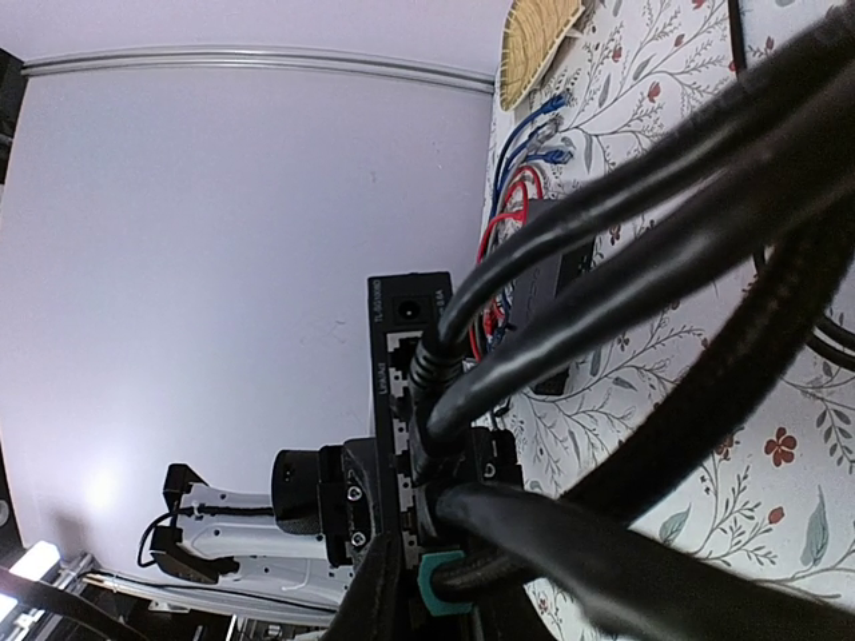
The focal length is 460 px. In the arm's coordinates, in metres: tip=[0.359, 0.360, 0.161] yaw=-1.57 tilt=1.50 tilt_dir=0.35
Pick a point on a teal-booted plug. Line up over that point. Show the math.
Teal-booted plug: at (441, 608)
Spot straight below the gripper: (832, 504)
Gap right in the picture ≈ 0.021 m, after correcting for the viewing angle (in raw pixels, the point is left of the landing spot)
Gap up in the picture ≈ -0.016 m
Picture right, in the arm's axes = (cos(yaw), sin(yaw)) = (cos(-1.57), sin(-1.57)) = (0.001, -1.000)
Picture up, in the arm's axes = (-sin(yaw), cos(yaw)) = (1.000, 0.001)
Move = gap right × picture right + gap up × picture up = 0.021 × (0.001, -1.000) + (-0.016) × (1.000, 0.001) = (-0.016, -0.021) m
Goal = tip + move = (0.359, 0.360) + (-0.016, -0.021) = (0.343, 0.339) m
Distance to move = √((-0.016)² + (-0.021)²) = 0.026 m
Lined up before the move (within 0.02 m)? 0.026 ≥ 0.02, so no
